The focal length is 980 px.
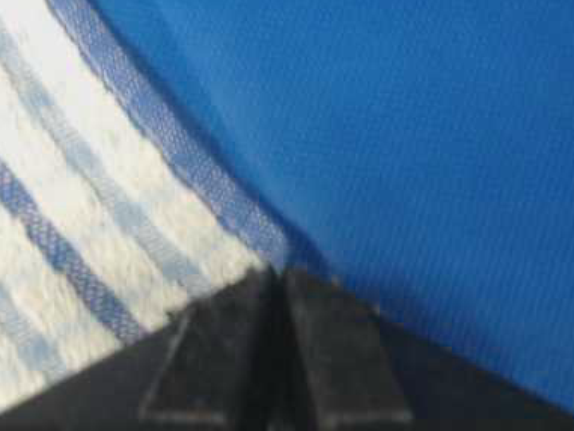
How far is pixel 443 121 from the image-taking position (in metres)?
0.15

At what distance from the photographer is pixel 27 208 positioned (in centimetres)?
15.6

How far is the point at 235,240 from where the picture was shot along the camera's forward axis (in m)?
0.16

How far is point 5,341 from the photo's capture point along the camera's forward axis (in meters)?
0.16
